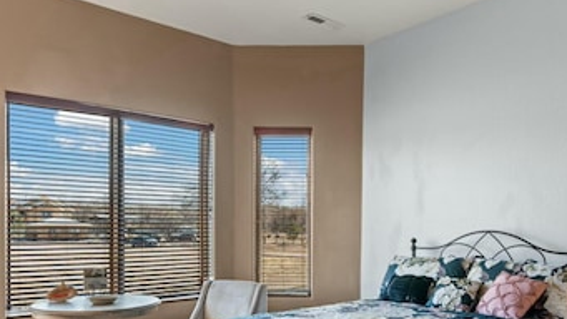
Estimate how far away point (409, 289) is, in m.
4.18
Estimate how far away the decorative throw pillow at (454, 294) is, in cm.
385.4
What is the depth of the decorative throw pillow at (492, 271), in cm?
395.1
